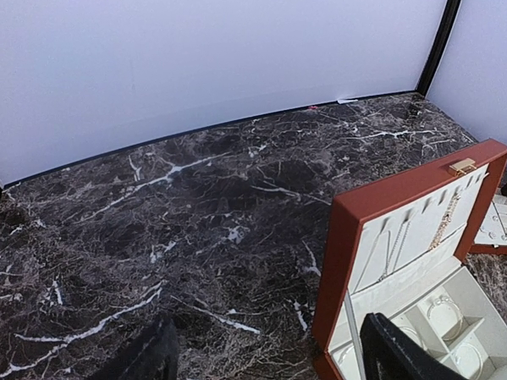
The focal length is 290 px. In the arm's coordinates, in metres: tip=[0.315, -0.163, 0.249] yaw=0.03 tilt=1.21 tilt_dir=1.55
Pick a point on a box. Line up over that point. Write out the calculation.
Box: pixel (403, 230)
Where the gripper would land: below the picture
Gap right in the picture ≈ 0.121 m
Gap up in the picture ≈ 0.099 m
Picture right, in the arm's axes = (cos(yaw), sin(yaw)) = (cos(0.03), sin(0.03)) = (1.000, 0.030)
Picture up, in the arm's axes = (-sin(yaw), cos(yaw)) = (-0.030, 1.000)
Move = gap right * picture right + gap up * picture up = 0.121 * (1.000, 0.030) + 0.099 * (-0.030, 1.000) = (0.118, 0.103) m
Goal = tip + move = (0.315, -0.163) + (0.118, 0.103) = (0.433, -0.060) m
Length of the move = sqrt(0.118^2 + 0.103^2) = 0.157 m
Lined up before moving (within 0.02 m)? 0.157 >= 0.02, so no
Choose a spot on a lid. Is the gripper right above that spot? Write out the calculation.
Lid: pixel (386, 237)
Where the gripper would land: below the picture
Gap right in the picture ≈ 0.102 m
Gap up in the picture ≈ 0.091 m
Picture right, in the arm's axes = (cos(yaw), sin(yaw)) = (cos(0.03), sin(0.03)) = (1.000, 0.030)
Picture up, in the arm's axes = (-sin(yaw), cos(yaw)) = (-0.030, 1.000)
Move = gap right * picture right + gap up * picture up = 0.102 * (1.000, 0.030) + 0.091 * (-0.030, 1.000) = (0.099, 0.094) m
Goal = tip + move = (0.315, -0.163) + (0.099, 0.094) = (0.414, -0.069) m
Length of the move = sqrt(0.099^2 + 0.094^2) = 0.137 m
Lined up (within 0.02 m)? 0.137 >= 0.02, so no
